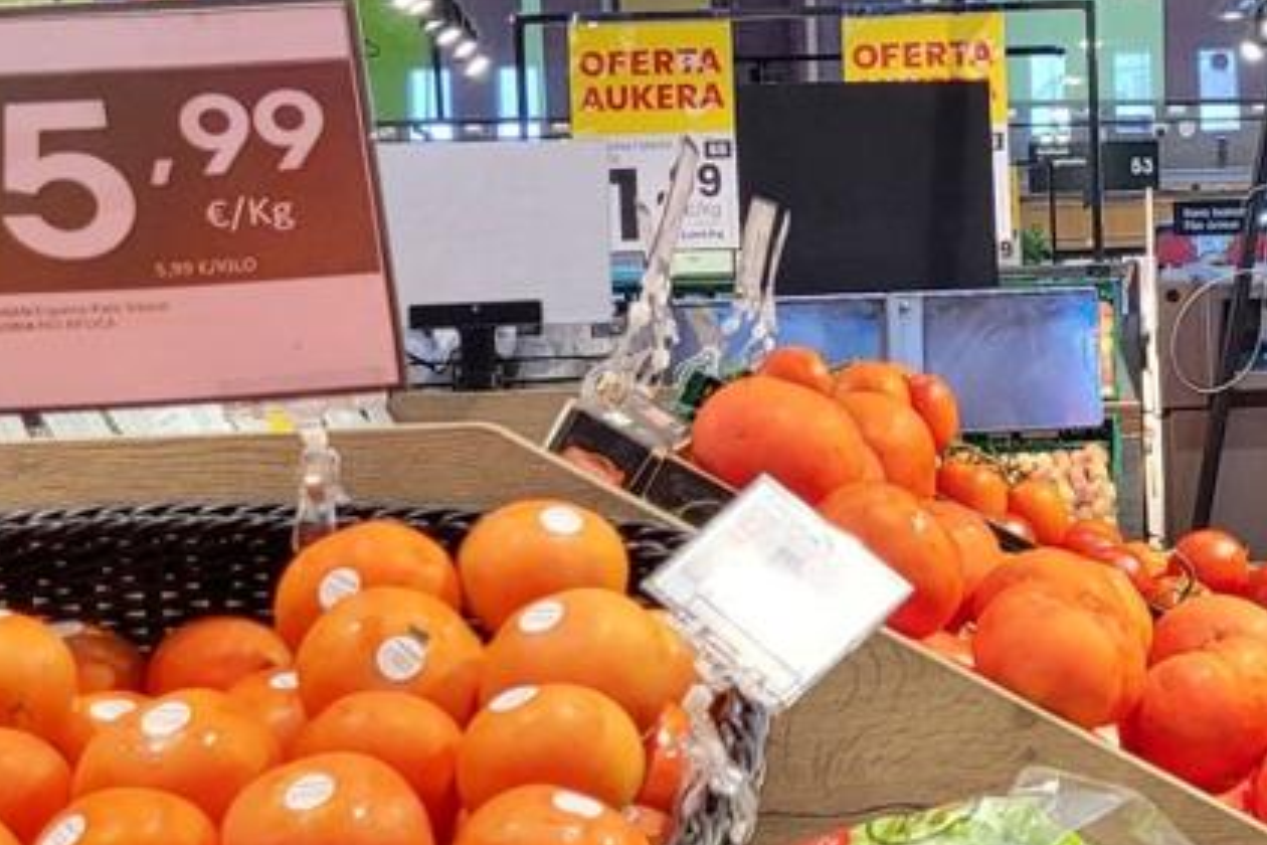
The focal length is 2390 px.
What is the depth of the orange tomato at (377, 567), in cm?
181.0
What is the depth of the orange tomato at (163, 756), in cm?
155.7
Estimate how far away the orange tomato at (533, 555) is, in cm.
182.9
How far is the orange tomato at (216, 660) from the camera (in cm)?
185.4
